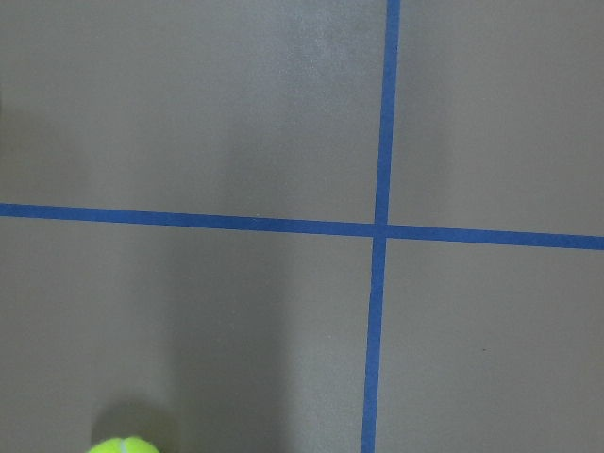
What's the depth to the spot at pixel (387, 213) in inches? Use a full sentence.
The picture puts the spot at pixel (387, 213) at a depth of 13.0in.

What's the depth to the spot at pixel (128, 215) in inches? Use a full sentence.
The picture puts the spot at pixel (128, 215) at a depth of 13.3in.

What's the depth to the spot at pixel (590, 325) in inches? Use a full sentence.
The picture puts the spot at pixel (590, 325) at a depth of 12.7in.

What's the depth to the spot at pixel (498, 83) in inches? Use a full sentence.
The picture puts the spot at pixel (498, 83) at a depth of 12.9in.

